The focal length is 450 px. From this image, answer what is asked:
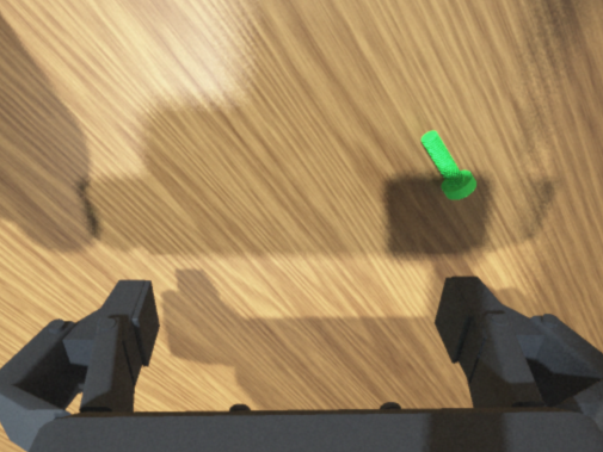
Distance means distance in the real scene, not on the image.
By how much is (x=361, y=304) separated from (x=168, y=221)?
0.309ft

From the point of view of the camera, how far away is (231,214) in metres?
0.178

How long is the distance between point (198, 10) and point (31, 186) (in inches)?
3.67

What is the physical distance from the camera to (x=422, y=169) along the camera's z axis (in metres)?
0.172

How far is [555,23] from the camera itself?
0.147m

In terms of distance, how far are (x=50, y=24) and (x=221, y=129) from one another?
62 millimetres

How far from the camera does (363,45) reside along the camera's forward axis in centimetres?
14.6

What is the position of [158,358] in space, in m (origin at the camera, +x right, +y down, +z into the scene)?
(-0.073, 0.067, 0.222)

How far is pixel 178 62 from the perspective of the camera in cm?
14.5

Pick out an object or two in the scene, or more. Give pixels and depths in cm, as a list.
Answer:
- bolt (453, 178): 16.5 cm

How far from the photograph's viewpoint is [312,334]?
21.7cm

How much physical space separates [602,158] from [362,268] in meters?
0.098

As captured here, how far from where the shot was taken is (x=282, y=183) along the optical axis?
17.2 centimetres

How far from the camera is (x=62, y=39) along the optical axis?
0.139 meters

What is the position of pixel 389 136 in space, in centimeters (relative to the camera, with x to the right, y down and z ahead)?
(3.1, -3.2, 16.4)
